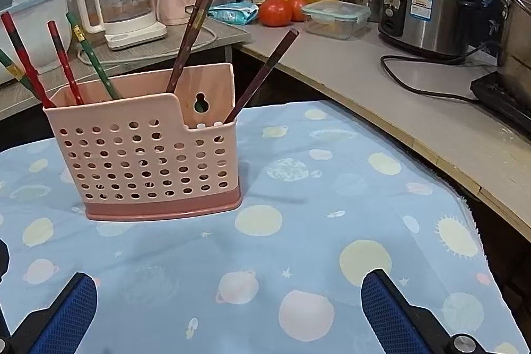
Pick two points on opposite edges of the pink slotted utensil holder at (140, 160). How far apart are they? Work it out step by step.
Real span: about 15.9 cm
Edge pixels: (136, 73), (154, 220)
Span in the image = sqrt((154 - 136)^2 + (220 - 73)^2) = 148 px
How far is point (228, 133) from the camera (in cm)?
30.6
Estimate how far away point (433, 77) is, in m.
0.55
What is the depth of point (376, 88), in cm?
50.2
